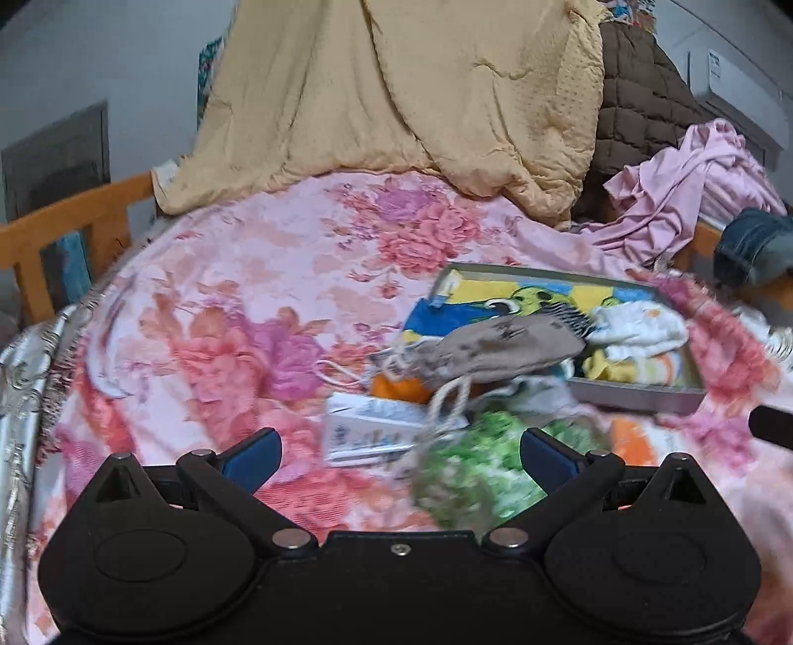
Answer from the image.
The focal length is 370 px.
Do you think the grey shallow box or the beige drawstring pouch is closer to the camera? Looks like the beige drawstring pouch.
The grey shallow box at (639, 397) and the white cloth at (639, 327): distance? About 8.7 centimeters apart.
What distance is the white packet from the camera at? Looks like 26.3 centimeters.
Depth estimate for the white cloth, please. Estimated at 35.9 centimeters.
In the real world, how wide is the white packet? 6.8 centimeters, roughly.
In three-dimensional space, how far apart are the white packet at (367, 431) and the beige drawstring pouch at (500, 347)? Somewhere around 11.7 centimeters.
